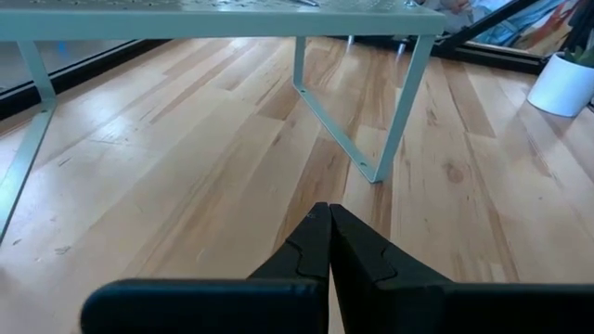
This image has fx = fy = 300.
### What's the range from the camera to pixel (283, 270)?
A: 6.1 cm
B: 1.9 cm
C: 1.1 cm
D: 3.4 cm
A: 6.1 cm

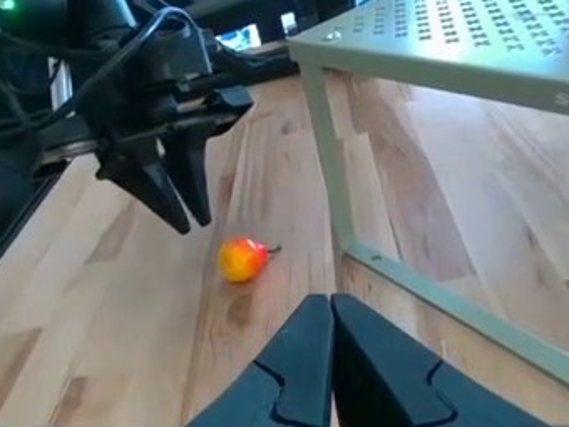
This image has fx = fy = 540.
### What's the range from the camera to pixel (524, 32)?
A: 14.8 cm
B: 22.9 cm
B: 22.9 cm

